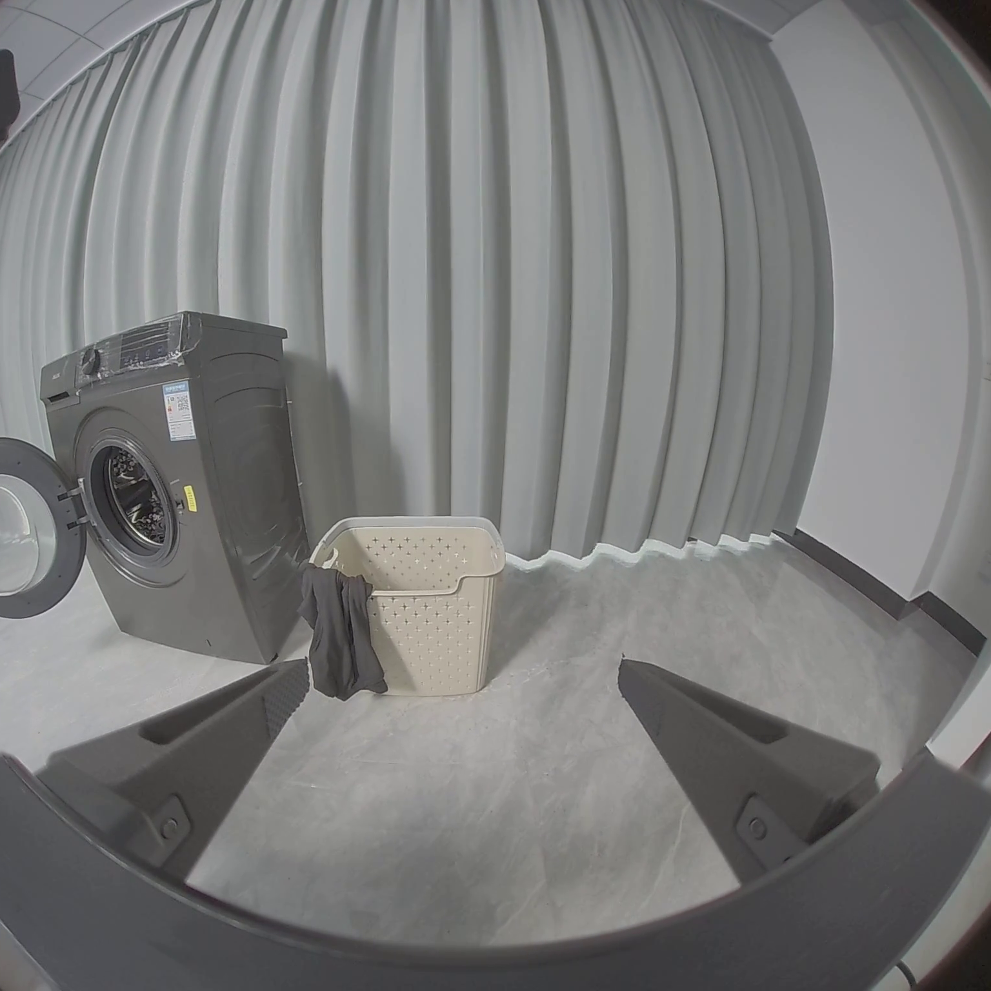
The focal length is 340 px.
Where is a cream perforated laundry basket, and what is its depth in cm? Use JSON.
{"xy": [431, 602], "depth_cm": 61.5}
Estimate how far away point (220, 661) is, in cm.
74.9
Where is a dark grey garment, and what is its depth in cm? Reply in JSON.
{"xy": [339, 631], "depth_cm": 56.3}
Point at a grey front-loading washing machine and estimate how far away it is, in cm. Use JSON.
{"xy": [184, 476], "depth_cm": 56.3}
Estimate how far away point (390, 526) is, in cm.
82.6
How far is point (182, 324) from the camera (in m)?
0.461
